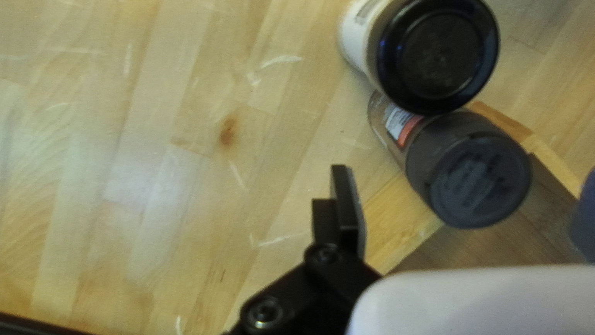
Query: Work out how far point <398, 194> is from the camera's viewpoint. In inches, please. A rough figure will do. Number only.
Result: 11
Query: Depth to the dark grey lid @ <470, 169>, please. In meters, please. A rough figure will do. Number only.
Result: 0.16
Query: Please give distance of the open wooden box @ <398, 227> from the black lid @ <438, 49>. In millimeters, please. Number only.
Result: 132
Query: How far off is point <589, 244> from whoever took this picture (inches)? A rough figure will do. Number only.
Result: 6
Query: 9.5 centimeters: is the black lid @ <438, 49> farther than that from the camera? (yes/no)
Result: Yes.
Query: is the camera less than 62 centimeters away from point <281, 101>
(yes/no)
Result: Yes.
